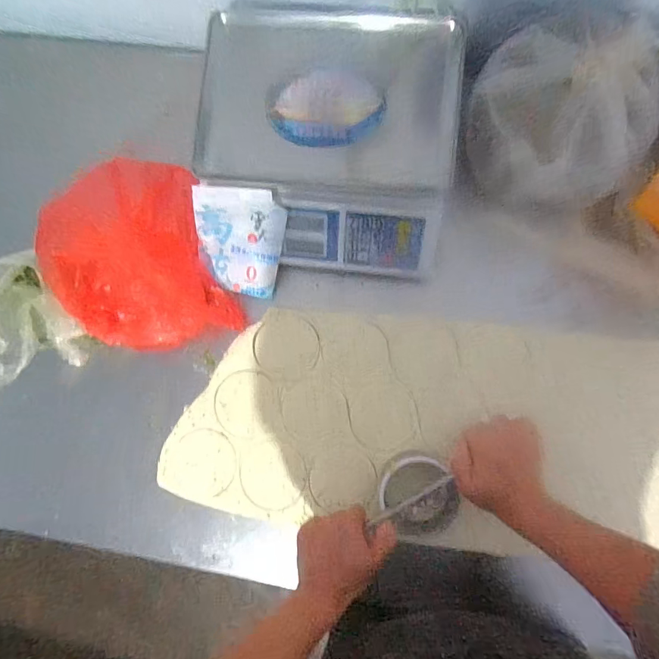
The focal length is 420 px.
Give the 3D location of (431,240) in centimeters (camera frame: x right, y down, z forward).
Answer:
(14.1, -12.2, 58.0)

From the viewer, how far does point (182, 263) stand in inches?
23.38

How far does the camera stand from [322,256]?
60.8 centimetres

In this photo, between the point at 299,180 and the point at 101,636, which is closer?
the point at 299,180

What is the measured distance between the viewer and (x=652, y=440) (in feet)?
1.921

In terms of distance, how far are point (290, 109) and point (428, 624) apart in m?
0.647

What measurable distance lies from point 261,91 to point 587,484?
0.708m

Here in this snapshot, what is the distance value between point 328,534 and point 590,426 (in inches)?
15.90

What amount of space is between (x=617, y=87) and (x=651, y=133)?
0.077 metres

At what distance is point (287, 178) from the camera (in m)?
0.556

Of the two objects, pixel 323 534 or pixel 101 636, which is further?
pixel 101 636

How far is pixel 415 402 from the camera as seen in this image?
0.616m

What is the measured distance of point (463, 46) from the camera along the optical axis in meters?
0.532

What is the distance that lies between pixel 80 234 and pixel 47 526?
0.472 meters

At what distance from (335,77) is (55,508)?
0.775m

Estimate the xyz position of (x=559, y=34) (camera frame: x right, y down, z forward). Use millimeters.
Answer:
(277, -355, 508)

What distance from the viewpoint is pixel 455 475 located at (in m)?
0.514

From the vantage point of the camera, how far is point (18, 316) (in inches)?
24.51

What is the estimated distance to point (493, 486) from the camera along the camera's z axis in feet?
1.627

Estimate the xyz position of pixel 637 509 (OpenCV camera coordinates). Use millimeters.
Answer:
(432, 252, 576)

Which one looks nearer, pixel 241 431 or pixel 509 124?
pixel 509 124
